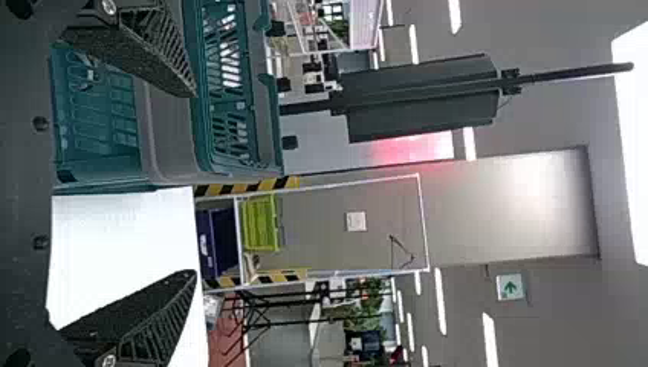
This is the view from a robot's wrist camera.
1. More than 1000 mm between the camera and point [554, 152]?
Yes
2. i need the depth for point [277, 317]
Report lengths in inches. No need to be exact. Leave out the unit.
182
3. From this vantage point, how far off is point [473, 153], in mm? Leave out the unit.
3824
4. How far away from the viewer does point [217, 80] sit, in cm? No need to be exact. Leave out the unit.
58
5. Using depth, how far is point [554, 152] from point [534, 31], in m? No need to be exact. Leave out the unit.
1.09
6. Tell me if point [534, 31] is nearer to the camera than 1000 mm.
No
